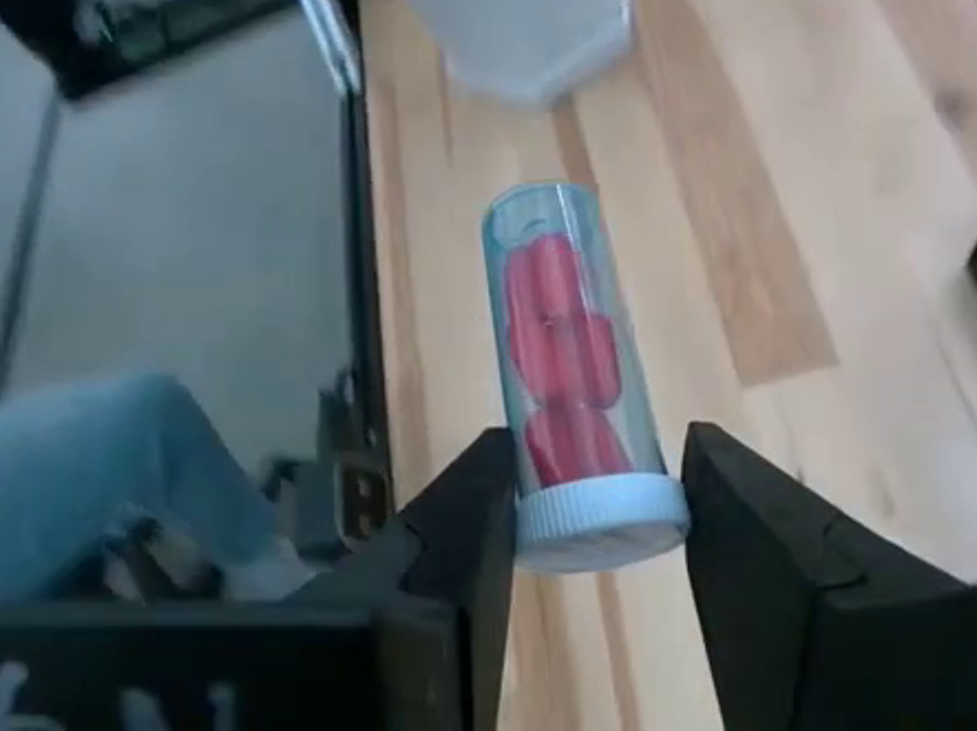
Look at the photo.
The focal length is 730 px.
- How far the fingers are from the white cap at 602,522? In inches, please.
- 0.7 inches.
